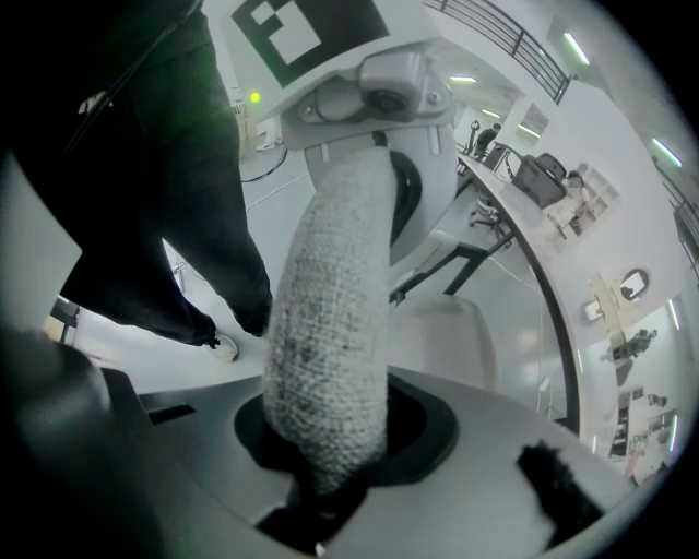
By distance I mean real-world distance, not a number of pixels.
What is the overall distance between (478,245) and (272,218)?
2.114 metres

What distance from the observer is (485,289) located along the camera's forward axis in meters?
1.278

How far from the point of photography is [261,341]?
0.796 meters

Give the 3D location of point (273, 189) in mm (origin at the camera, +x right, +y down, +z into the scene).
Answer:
(-780, -901, 1431)

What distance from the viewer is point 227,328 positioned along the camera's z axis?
783 millimetres

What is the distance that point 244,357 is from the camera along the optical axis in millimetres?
727

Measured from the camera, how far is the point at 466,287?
125.2 cm

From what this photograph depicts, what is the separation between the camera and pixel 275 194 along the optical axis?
1406 mm

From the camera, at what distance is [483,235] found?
167.9 centimetres

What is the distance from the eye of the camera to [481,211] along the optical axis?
2.016 meters

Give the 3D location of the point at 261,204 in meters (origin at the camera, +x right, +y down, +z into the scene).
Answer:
(-0.817, -0.679, 1.306)

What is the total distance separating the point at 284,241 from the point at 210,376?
38.09 inches

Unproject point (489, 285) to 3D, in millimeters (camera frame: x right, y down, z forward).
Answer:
(1340, 60, 1314)

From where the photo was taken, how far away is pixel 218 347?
0.661 metres
